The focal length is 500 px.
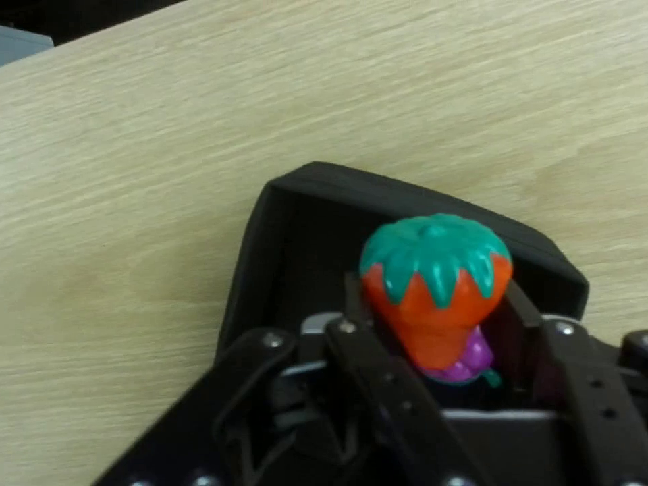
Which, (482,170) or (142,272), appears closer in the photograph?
(482,170)

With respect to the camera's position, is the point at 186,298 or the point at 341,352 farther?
the point at 186,298

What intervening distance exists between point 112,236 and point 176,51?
11.2 cm

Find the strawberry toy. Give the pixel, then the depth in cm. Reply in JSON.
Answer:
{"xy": [437, 269], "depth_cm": 13.7}

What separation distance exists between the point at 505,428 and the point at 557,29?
0.200m

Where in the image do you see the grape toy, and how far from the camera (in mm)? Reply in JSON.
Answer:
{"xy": [470, 354], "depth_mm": 157}

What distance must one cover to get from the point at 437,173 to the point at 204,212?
0.129 metres

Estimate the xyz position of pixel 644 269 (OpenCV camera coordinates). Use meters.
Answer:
(0.158, 0.013, 0.239)

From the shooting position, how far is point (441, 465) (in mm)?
73

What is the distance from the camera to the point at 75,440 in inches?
13.22

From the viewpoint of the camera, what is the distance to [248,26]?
0.250 m

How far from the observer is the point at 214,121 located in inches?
10.44

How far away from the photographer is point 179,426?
0.298ft

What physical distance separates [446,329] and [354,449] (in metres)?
0.054

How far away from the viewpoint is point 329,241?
10.53 inches

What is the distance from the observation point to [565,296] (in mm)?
211

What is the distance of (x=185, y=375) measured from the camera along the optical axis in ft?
1.005

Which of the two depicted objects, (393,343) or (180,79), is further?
(180,79)

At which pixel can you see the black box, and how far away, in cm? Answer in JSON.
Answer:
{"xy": [339, 176], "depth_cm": 22.9}

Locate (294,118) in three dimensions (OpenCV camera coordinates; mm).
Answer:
(-15, -64, 256)
